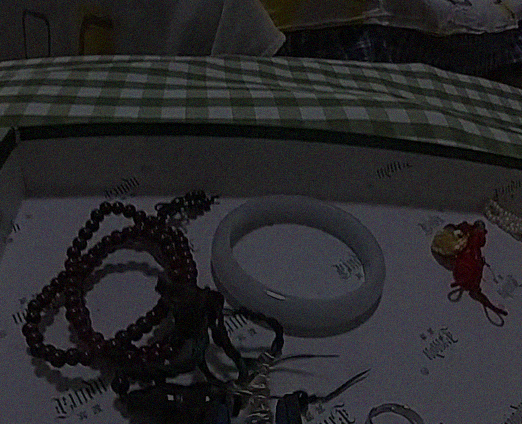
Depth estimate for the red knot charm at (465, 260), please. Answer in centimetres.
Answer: 20.1 cm
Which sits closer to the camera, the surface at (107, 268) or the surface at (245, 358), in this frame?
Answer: the surface at (245, 358)
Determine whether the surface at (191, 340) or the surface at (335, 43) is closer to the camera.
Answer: the surface at (191, 340)
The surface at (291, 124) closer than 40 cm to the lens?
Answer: yep
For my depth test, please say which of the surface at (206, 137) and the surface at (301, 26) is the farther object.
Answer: the surface at (301, 26)
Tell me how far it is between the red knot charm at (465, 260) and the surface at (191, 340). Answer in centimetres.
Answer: 12.7 cm
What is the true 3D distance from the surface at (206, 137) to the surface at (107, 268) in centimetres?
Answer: 7.2 cm
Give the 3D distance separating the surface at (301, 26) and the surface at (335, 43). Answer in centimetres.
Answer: 7.4 cm
